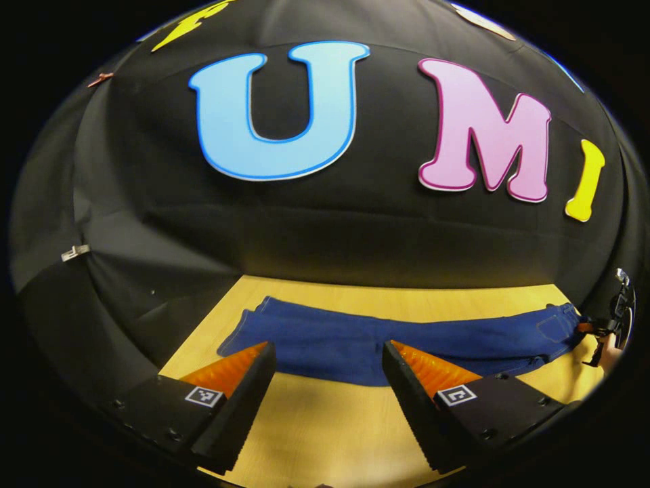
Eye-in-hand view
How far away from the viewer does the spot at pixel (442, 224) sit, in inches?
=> about 14.4 inches
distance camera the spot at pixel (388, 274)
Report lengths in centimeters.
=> about 50.6 centimeters
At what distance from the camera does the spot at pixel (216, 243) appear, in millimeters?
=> about 499 millimeters
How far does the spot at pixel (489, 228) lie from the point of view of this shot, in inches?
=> about 13.7 inches
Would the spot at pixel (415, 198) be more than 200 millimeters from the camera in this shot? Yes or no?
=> yes
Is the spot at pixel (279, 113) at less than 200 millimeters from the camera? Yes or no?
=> no
